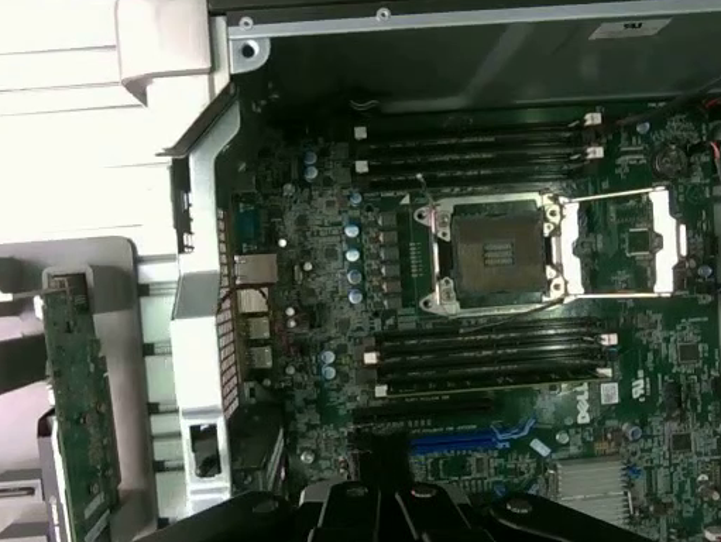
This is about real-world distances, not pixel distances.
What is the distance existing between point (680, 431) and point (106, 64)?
1.467 ft

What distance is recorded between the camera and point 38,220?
0.363 meters

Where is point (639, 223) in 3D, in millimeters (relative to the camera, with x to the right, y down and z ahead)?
(179, -30, 360)

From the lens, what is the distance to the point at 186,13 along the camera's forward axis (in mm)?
201

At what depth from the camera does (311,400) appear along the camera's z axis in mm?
352

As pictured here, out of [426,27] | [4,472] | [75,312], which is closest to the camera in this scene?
[426,27]

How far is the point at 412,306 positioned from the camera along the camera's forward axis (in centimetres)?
35.4

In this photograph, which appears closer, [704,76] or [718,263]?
[704,76]

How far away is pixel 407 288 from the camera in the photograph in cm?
35.4

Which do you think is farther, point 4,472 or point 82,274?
point 4,472

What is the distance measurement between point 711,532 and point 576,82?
301 mm

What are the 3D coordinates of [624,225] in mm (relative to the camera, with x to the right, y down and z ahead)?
(169, -29, 360)

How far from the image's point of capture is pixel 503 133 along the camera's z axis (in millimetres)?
356

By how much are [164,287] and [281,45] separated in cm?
20.6

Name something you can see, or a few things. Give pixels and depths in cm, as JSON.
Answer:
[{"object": "gpu", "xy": [81, 410], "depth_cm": 30.6}, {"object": "motherboard", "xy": [320, 309], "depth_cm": 35.1}, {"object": "socket", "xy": [510, 244], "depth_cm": 35.6}, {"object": "tray", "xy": [9, 443], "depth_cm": 35.6}]

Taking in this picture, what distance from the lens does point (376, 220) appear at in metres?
0.353

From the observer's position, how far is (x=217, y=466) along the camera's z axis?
0.660 ft

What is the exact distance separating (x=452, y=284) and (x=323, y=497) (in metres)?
0.259
